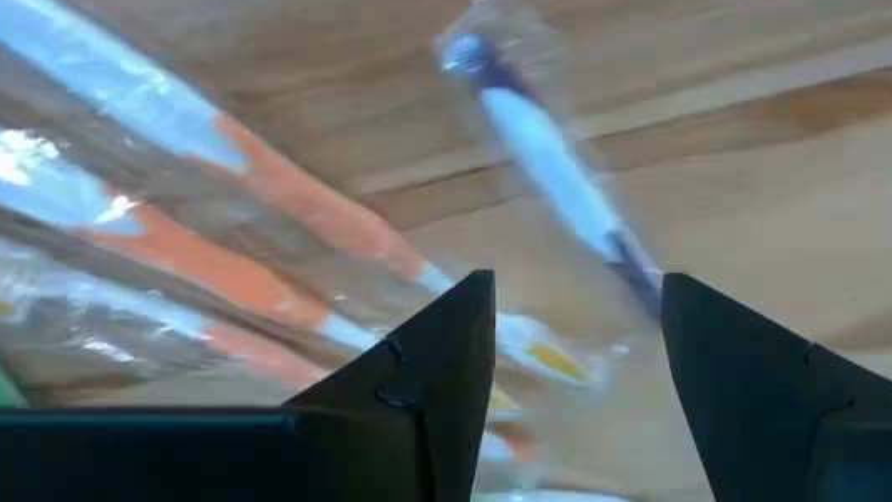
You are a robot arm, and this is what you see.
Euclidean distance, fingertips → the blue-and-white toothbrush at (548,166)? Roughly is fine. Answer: 4 centimeters
